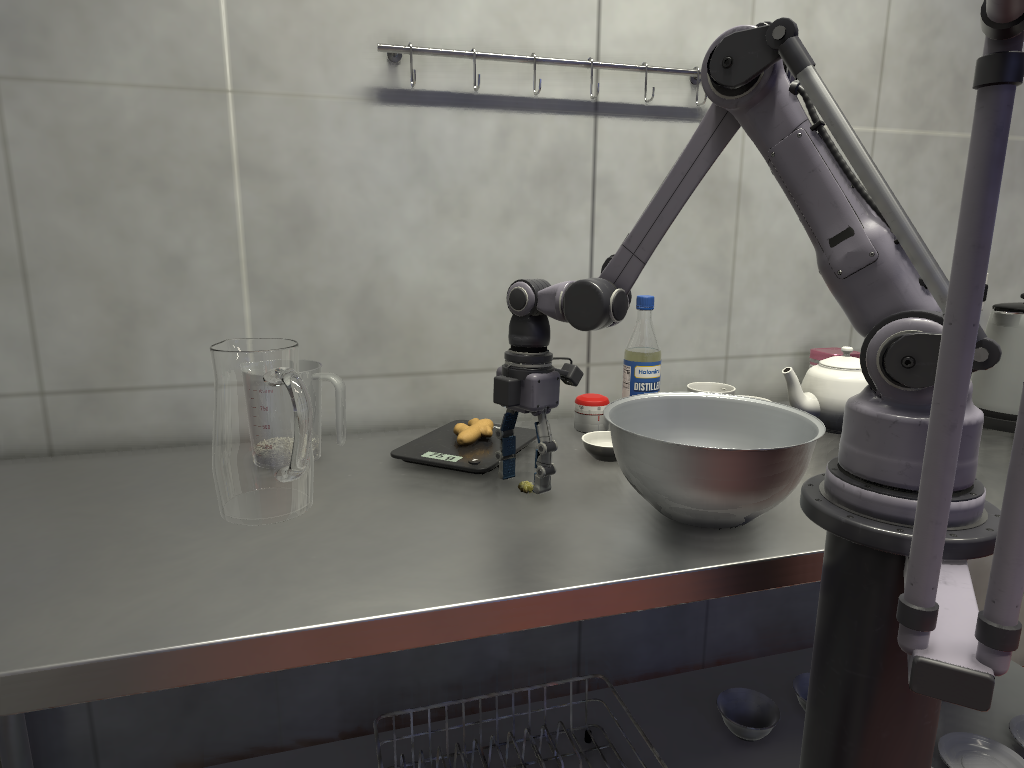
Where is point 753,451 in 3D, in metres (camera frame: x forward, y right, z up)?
(0.716, 0.255, -0.071)

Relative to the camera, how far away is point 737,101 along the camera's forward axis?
0.643 meters

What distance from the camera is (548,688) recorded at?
4.655 ft

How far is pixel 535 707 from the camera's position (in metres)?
1.338

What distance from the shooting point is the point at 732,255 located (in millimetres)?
1326

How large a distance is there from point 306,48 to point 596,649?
1.246 m

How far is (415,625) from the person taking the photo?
63.4cm

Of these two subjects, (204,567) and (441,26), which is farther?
(441,26)

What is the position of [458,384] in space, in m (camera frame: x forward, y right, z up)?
(1.223, -0.096, -0.001)

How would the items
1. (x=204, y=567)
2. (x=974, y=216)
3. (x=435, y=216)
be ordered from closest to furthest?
(x=974, y=216)
(x=204, y=567)
(x=435, y=216)

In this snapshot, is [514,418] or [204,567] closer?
[204,567]

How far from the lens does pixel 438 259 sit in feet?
3.823

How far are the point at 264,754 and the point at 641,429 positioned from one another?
95.6 centimetres

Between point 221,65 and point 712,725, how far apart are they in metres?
1.417

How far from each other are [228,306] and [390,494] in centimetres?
43.5

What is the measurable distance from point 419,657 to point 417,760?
0.179 m

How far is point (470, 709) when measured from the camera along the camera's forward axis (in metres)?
1.375

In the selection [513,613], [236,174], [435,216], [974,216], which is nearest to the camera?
[974,216]

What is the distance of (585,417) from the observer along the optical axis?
1.184 m

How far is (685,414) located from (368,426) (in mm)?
550

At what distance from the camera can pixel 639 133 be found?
1.220m

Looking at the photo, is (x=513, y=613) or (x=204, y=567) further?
(x=204, y=567)

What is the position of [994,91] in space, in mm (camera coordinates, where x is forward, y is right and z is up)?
(372, 265, 160)
